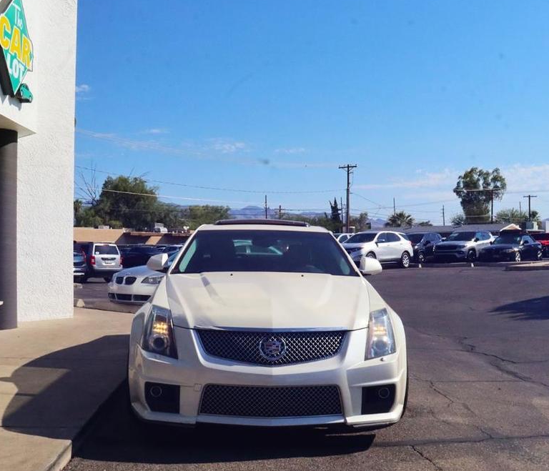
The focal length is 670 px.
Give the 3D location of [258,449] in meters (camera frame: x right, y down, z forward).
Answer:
(-0.12, 1.59, 4.92)

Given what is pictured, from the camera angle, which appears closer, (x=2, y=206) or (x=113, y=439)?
(x=113, y=439)

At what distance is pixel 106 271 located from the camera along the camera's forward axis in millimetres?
27081

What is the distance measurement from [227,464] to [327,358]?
1.01m

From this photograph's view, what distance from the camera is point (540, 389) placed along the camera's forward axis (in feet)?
23.1

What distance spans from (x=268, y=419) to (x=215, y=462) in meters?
0.50

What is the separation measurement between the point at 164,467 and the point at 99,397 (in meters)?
1.66

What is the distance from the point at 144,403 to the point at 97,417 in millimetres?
1066

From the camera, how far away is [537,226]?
261 ft

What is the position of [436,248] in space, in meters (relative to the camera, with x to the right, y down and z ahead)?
(7.87, 0.63, 32.45)

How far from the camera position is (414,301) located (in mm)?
15859

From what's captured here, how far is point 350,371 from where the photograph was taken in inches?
183

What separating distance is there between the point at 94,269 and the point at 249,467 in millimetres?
23208

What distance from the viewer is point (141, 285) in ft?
40.8

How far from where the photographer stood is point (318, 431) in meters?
5.25

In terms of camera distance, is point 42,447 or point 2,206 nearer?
point 42,447

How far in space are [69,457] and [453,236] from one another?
101 ft

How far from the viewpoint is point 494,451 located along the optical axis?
498 centimetres

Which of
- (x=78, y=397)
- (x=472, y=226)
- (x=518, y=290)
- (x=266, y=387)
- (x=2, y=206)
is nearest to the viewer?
(x=266, y=387)

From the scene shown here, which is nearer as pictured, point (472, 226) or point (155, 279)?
point (155, 279)

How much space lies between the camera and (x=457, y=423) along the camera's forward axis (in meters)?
5.68

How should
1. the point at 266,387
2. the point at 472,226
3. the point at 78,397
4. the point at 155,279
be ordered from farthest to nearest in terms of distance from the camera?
1. the point at 472,226
2. the point at 155,279
3. the point at 78,397
4. the point at 266,387

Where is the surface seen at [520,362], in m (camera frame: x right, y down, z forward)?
(3.19, 1.64, 8.67)
